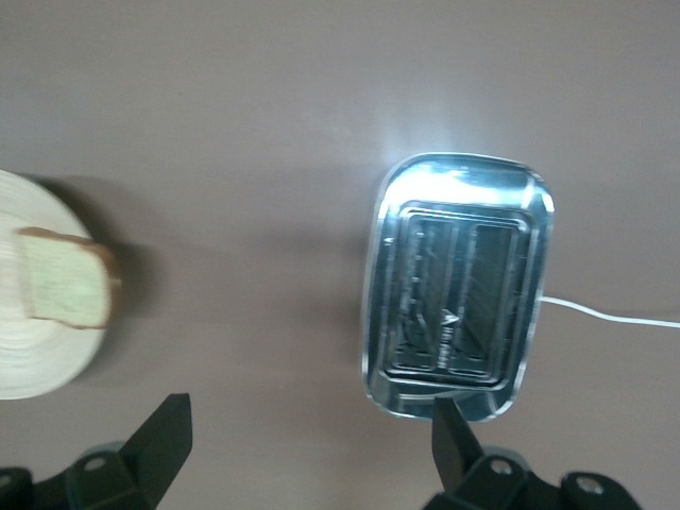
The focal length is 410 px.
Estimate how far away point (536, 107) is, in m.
0.511
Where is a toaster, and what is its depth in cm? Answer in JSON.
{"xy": [457, 287], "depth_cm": 37.1}
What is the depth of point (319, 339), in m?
0.577
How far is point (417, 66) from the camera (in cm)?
50.9
